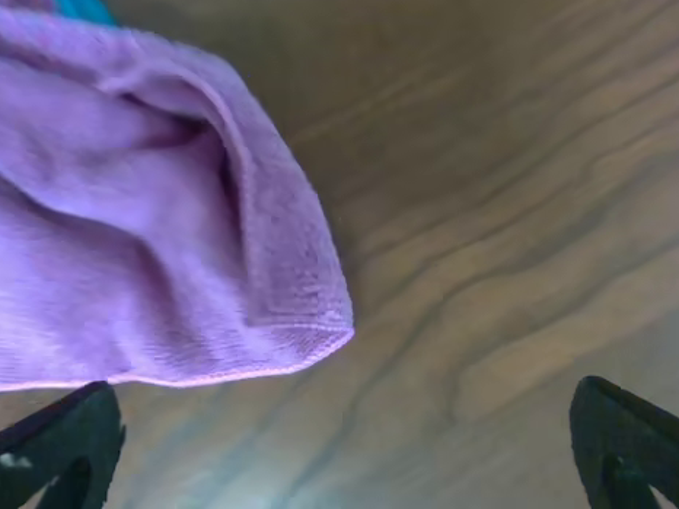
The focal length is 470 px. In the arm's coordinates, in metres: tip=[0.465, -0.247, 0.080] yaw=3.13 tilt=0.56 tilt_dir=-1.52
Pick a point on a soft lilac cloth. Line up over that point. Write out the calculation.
Soft lilac cloth: at (105, 248)
Going straight down, the gripper lands at: (346, 363)
Gap right in the picture ≈ -0.092 m
Gap up in the picture ≈ 0.043 m
Picture right, in the arm's axes = (cos(yaw), sin(yaw)) = (cos(3.13), sin(3.13)) = (-1.000, 0.012)
Picture up, in the arm's axes = (-sin(yaw), cos(yaw)) = (-0.012, -1.000)
Move = gap right * picture right + gap up * picture up = -0.092 * (-1.000, 0.012) + 0.043 * (-0.012, -1.000) = (0.091, -0.044) m
Goal = tip + move = (0.465, -0.247) + (0.091, -0.044) = (0.556, -0.291) m
Length of the move = sqrt(0.091^2 + (-0.044)^2) = 0.101 m
Lined up already (within 0.02 m)? 0.101 >= 0.02, so no
